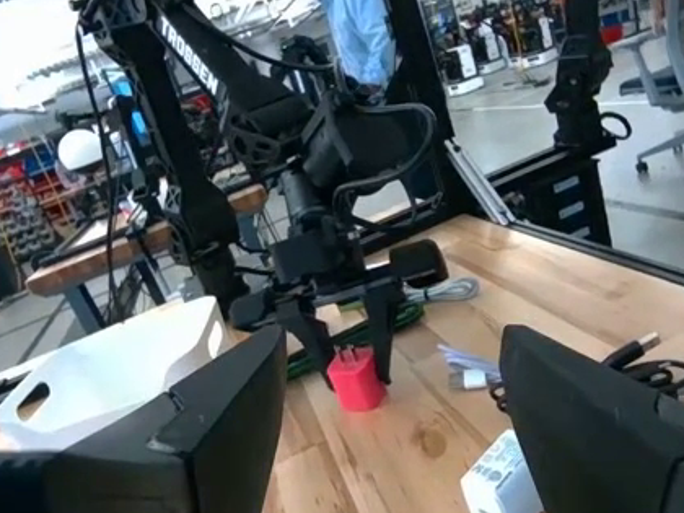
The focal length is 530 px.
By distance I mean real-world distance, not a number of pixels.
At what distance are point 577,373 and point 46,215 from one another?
4.92 metres

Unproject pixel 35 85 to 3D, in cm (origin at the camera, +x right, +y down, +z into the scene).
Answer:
(-242.8, -135.4, 423.2)

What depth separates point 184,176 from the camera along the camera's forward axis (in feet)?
2.19

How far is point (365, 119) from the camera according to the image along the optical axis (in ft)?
1.46

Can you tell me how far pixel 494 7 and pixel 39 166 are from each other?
3938mm

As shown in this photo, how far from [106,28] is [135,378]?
0.38m

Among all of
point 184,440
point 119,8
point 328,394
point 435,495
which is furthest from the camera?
point 119,8

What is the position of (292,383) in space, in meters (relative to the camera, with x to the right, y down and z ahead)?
(-0.047, 0.123, 0.509)

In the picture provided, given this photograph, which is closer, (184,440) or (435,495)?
(184,440)

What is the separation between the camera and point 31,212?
4.29 meters

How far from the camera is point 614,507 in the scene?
6.8cm

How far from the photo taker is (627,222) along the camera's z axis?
265.5 centimetres

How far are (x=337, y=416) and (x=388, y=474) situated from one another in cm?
8.9

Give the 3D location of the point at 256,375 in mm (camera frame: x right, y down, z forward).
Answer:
(-13, 18, 82)

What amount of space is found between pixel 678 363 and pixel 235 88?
0.41 meters

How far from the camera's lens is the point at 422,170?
32.84 inches

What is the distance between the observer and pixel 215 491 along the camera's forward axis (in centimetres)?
6.5

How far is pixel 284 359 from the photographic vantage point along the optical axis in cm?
10.4

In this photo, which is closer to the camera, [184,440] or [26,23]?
[184,440]

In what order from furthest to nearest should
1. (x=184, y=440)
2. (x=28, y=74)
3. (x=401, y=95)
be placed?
1. (x=28, y=74)
2. (x=401, y=95)
3. (x=184, y=440)

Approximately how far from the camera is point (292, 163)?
47.5cm

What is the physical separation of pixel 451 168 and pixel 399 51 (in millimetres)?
185

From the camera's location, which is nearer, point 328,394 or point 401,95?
point 328,394
